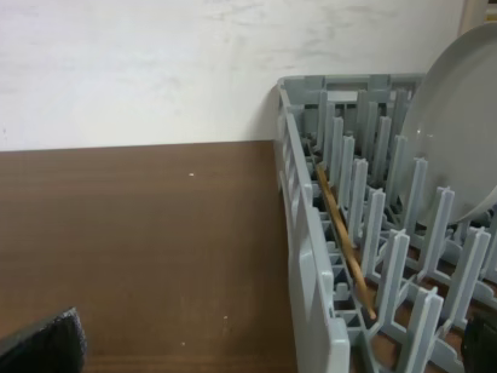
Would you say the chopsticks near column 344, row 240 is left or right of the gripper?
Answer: right
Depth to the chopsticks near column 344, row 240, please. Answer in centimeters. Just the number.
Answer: 36.3
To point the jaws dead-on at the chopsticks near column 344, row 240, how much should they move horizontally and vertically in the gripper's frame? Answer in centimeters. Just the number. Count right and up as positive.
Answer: [6.9, -12.7]
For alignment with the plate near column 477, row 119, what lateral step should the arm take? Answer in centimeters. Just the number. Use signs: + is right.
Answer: 18.7
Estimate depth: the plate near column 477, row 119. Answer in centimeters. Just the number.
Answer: 35.2
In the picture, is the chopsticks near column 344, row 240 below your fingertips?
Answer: no
